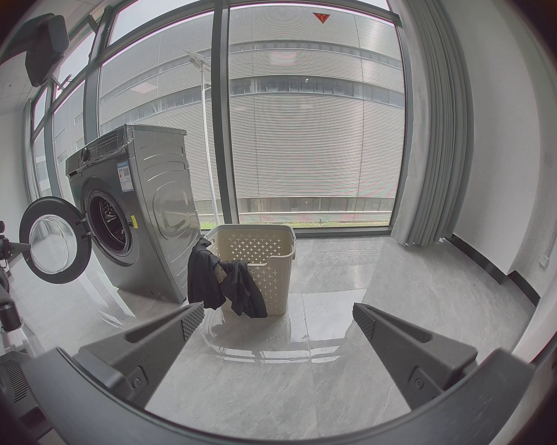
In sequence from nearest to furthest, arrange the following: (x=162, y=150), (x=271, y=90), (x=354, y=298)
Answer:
(x=162, y=150), (x=354, y=298), (x=271, y=90)

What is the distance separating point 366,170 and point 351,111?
0.49 metres

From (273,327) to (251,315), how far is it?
12.3 cm

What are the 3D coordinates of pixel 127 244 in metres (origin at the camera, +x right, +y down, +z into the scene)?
(-0.671, 0.097, 0.544)

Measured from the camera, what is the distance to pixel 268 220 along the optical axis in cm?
136.8

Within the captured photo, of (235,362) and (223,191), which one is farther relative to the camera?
(223,191)

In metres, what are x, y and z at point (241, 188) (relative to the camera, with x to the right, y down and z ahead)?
(-0.298, -0.271, 1.253)

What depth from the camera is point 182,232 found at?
737 mm

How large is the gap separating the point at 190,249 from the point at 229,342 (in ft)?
1.71

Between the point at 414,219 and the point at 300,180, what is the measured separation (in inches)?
38.08

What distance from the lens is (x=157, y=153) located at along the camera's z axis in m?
0.53

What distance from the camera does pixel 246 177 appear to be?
3.989ft

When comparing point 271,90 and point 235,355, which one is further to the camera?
point 271,90

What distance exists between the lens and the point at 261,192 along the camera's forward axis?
1267 mm

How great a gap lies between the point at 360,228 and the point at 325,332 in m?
1.04

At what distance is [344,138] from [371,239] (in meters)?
0.86

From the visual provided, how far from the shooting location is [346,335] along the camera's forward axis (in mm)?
558

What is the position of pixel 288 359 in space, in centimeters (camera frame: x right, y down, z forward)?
(3.9, 51.3, 48.7)

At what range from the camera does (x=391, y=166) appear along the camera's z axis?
1.18 metres

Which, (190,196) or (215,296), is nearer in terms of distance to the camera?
(215,296)

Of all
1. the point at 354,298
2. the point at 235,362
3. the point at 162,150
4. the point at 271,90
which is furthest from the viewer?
the point at 271,90

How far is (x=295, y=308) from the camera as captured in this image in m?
0.71

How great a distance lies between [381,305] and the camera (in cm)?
67.4
